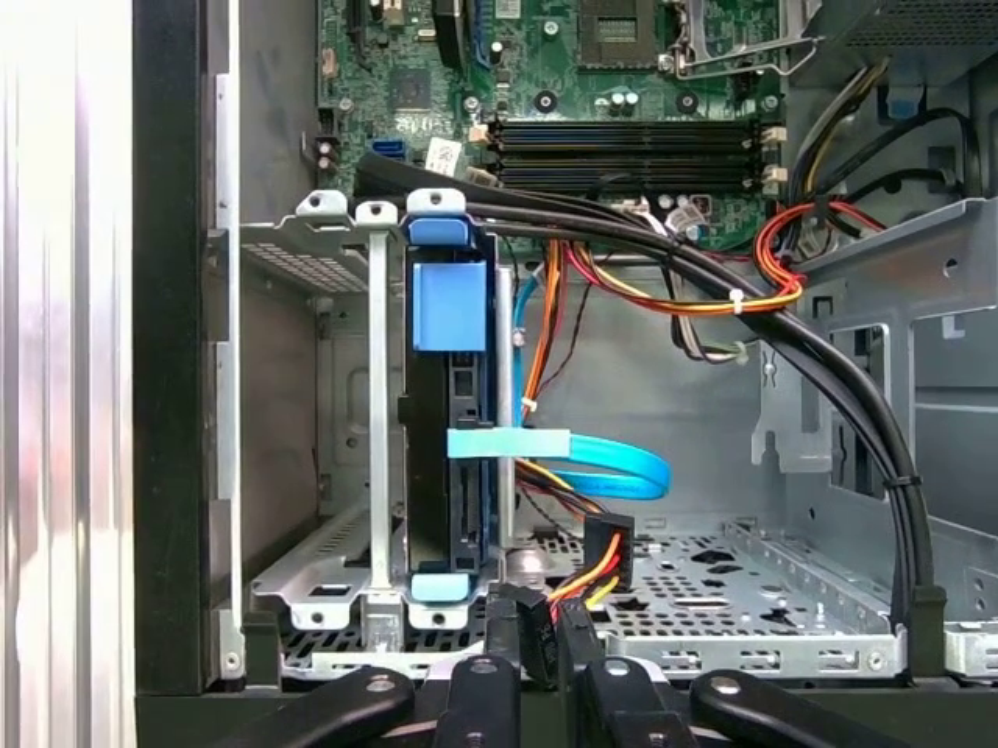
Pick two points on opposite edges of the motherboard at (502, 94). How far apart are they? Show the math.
Actual span ~ 23.2 cm
Edges: (319, 66), (763, 134)
Apparent span = sqrt((763 - 319)**2 + (134 - 66)**2) = 449 px
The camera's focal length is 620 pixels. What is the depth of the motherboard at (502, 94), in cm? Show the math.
Distance from the camera = focal length * actual span / apparent span = 620 * 23.2 / 449 = 32.0 cm
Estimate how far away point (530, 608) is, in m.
0.158
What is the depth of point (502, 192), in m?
0.254
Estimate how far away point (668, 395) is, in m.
0.342
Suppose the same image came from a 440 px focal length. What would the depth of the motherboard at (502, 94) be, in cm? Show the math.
Distance from the camera = focal length * actual span / apparent span = 440 * 23.2 / 449 = 22.7 cm
